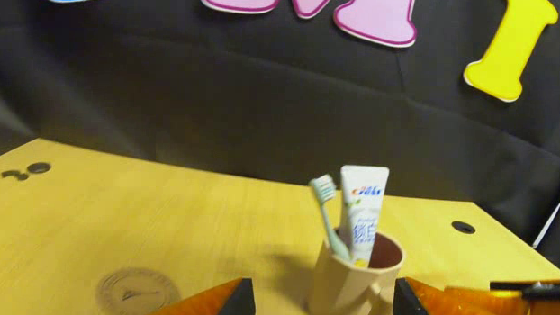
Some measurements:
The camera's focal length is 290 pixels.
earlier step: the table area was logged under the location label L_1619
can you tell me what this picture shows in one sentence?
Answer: a toothbrush and a tube of toothpaste stand in a beige cup on a light wooden table, with orange-tipped gripper fingers at the bottom edge and a black backdrop with colourful cut-out shapes behind.
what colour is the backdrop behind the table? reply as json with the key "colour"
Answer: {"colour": "black"}
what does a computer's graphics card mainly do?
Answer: renders images for the display
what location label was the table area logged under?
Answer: the table area was logged under L_1619.
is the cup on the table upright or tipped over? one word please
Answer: upright
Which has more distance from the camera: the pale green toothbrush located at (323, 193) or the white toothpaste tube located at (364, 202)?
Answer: the white toothpaste tube
